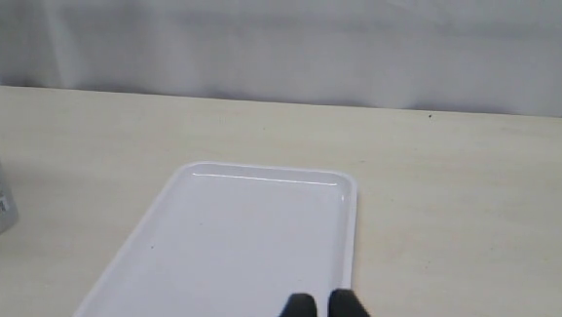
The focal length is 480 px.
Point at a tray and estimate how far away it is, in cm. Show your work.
Location: (233, 238)
Opposite edges: (115, 256), (351, 275)
Apparent size = √((351 − 115)² + (275 − 256)²) = 237 px
Real size ≈ 20.0 cm
Distance = focal length × real size ÷ apparent size = 480 × 20.0 ÷ 237 = 40.5 cm
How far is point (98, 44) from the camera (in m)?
0.716
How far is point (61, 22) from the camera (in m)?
0.702
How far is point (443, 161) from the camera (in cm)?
57.7
